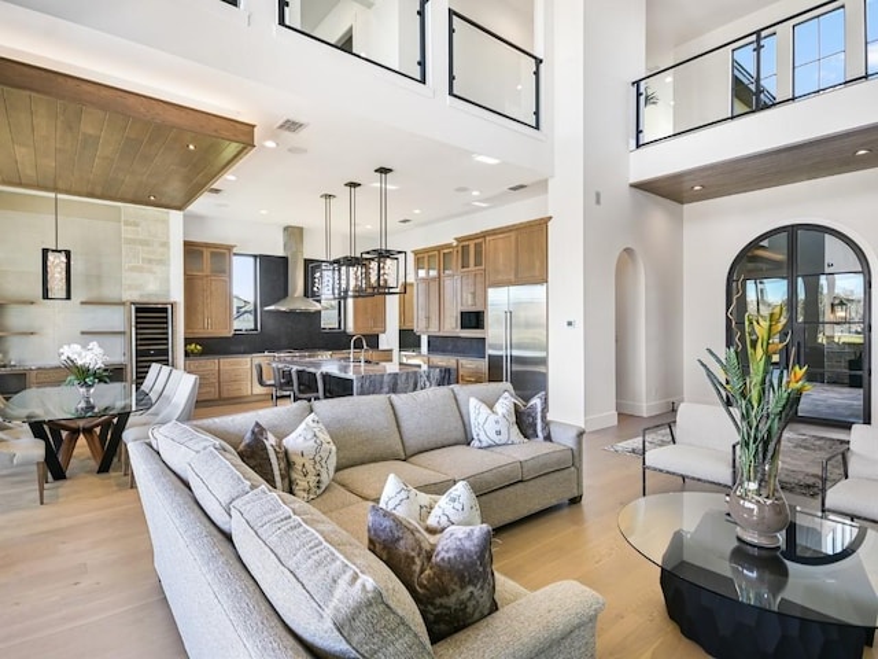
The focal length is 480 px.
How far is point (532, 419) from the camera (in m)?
3.705
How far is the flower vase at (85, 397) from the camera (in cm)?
433.2
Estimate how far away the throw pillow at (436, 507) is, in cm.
169.3
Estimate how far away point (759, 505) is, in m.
2.082
